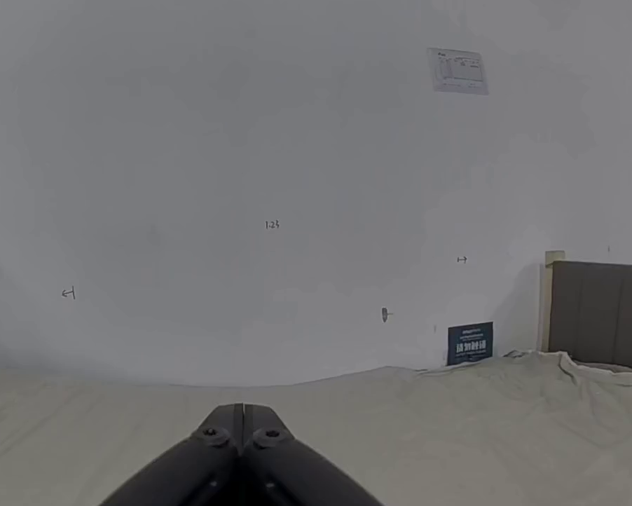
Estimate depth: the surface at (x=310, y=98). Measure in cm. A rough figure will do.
116 cm
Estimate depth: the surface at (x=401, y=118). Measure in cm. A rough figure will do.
121 cm
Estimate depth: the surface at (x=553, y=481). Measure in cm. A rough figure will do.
52 cm
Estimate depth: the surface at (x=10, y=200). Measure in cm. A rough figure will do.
102 cm
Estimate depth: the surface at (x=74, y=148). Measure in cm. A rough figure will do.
105 cm
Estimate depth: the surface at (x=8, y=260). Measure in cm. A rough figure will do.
102 cm
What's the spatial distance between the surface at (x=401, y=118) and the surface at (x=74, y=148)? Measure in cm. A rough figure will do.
104 cm
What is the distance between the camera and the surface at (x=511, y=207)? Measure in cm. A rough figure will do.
128 cm
